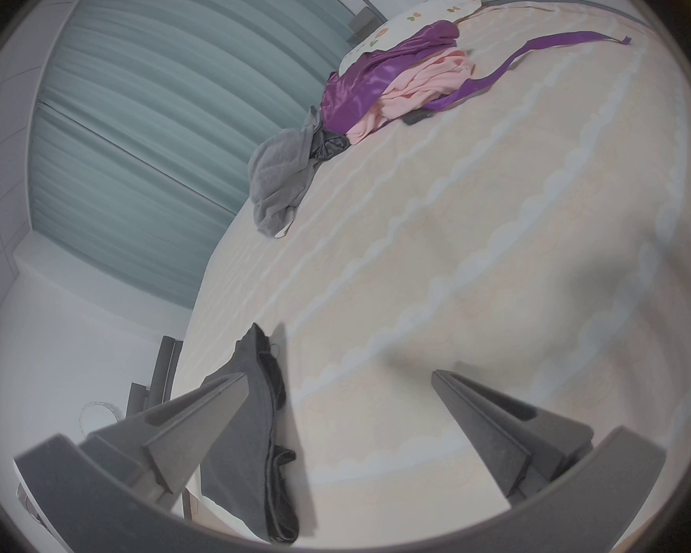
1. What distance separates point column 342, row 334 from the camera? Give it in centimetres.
About 17.0 cm
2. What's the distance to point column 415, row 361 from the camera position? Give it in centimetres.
About 11.8 cm
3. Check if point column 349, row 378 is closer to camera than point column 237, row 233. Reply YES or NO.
YES
